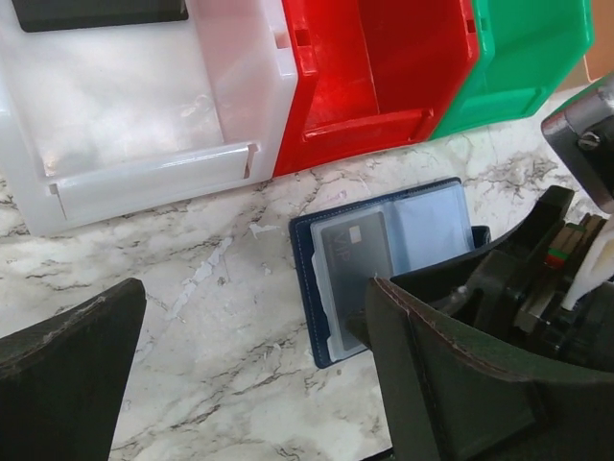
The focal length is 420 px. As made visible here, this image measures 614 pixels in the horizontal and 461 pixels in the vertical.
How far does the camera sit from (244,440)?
0.838ft

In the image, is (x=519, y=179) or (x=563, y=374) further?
(x=519, y=179)

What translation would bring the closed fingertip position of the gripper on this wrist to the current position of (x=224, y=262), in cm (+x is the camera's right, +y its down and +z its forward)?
(-3.1, -0.1, 9.9)

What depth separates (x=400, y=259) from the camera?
30.3 centimetres

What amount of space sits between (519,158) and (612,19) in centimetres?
14.0

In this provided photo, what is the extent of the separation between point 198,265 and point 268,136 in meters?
0.088

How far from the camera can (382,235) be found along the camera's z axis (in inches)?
11.62

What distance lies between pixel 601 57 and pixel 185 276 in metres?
0.413

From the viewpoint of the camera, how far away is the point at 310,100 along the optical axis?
19.6 cm

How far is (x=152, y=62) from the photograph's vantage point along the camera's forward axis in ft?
0.729

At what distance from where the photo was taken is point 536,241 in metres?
0.200

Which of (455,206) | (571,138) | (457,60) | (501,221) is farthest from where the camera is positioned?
(501,221)

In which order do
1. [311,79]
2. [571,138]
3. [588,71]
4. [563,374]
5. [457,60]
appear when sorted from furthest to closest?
[588,71], [457,60], [311,79], [571,138], [563,374]

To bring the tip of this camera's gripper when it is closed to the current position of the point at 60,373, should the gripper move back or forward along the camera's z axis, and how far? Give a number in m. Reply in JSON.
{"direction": "back", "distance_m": 0.063}

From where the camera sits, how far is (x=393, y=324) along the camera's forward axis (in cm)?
11.7

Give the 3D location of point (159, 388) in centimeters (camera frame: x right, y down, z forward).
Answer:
(-8.4, 8.9, 22.8)

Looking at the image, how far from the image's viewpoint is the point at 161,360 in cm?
22.9

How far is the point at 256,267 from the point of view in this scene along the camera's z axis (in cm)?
25.8

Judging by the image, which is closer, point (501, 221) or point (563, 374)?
point (563, 374)

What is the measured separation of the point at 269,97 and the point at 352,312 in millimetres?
158

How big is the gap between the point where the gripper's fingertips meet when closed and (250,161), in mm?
84

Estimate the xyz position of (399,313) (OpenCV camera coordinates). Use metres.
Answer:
(0.025, 0.022, 0.114)

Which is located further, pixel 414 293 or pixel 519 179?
pixel 519 179

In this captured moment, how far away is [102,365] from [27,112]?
152 millimetres

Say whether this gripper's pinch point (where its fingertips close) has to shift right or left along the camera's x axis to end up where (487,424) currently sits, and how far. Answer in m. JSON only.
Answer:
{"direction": "right", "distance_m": 0.048}

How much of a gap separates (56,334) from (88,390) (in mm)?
20

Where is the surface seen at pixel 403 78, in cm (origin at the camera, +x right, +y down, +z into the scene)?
(6.3, -10.0, 27.8)
